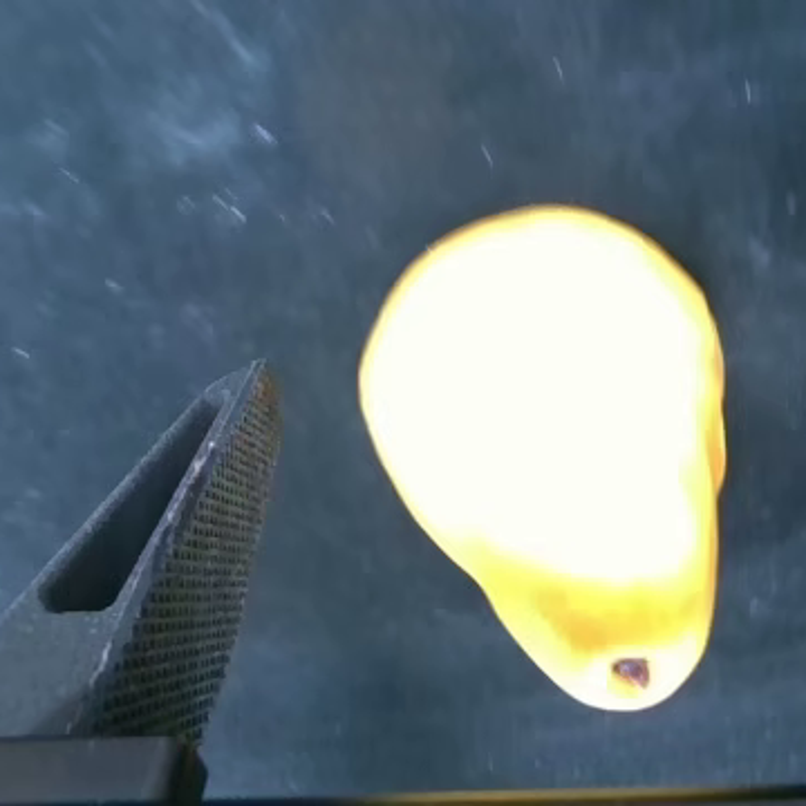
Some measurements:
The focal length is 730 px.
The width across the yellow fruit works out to 7 centimeters.
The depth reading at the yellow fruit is 11 centimeters.
